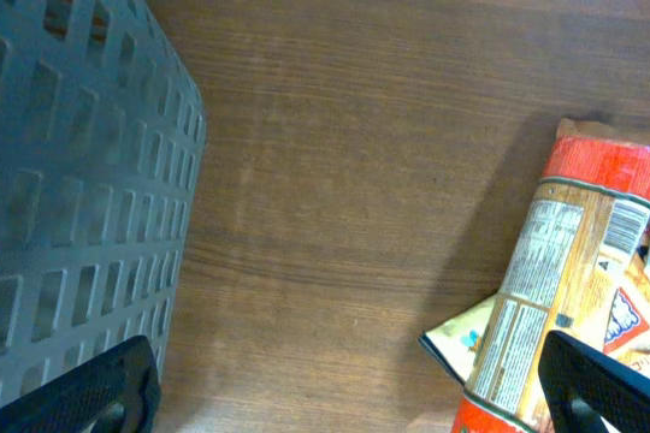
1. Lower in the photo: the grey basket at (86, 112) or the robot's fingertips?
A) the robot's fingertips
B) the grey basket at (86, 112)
A
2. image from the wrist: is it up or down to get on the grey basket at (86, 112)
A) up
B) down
A
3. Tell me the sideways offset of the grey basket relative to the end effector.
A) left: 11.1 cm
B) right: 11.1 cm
A
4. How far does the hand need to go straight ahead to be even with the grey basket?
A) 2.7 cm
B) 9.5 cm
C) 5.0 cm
B
